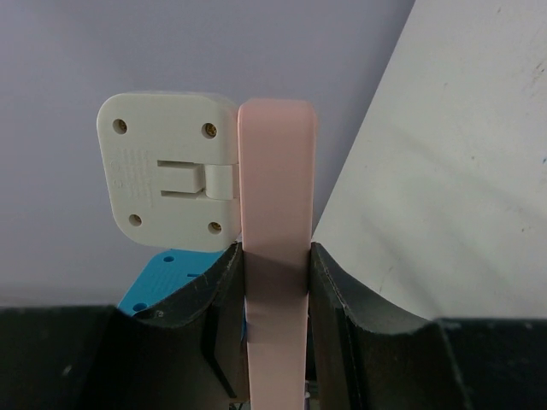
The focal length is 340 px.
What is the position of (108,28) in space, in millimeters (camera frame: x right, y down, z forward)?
(-268, -285, 520)

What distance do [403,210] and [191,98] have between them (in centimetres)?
39.4

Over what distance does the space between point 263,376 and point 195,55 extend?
21.22 inches

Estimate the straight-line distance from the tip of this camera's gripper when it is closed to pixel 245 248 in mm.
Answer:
21

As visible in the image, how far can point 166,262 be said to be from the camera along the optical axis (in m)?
0.214

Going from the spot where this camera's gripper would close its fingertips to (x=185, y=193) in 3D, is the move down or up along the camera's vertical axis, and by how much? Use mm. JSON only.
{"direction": "up", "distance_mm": 25}

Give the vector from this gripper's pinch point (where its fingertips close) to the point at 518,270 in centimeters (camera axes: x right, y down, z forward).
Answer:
(21.1, 3.5, 14.3)

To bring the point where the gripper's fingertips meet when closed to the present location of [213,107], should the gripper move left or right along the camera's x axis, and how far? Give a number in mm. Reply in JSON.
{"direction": "left", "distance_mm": 23}

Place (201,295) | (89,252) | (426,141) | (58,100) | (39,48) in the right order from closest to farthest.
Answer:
(201,295), (426,141), (39,48), (58,100), (89,252)

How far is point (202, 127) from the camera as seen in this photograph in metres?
0.126

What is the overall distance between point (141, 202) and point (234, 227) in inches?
1.62

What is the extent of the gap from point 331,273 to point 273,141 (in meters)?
0.049

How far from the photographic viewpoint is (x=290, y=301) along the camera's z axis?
5.50 inches

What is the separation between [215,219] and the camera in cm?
13.9

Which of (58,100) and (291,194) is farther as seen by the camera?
(58,100)

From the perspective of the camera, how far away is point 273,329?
0.480 ft

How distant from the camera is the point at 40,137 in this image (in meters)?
0.584

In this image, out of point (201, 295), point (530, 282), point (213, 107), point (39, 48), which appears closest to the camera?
point (201, 295)

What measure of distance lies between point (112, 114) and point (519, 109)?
0.361m

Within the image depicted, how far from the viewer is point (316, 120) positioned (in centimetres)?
11.6

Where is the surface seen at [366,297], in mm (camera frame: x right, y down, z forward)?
(22, 22, 84)

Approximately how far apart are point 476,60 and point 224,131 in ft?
1.286

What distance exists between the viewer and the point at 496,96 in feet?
1.156

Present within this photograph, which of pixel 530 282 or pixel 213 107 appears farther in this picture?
pixel 530 282

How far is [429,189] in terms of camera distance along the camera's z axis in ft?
1.380

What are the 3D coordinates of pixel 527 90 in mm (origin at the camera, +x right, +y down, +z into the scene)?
(238, -116, 319)

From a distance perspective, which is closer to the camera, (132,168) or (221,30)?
(132,168)
